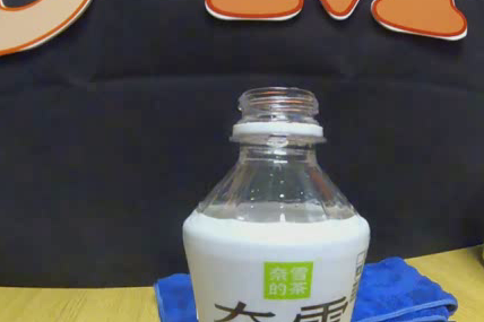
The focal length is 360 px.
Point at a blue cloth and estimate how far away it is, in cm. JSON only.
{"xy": [400, 302], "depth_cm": 39.8}
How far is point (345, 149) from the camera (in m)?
0.486
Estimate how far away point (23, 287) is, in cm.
46.8
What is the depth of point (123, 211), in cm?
46.4
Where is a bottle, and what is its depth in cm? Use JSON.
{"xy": [275, 232], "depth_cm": 8.8}
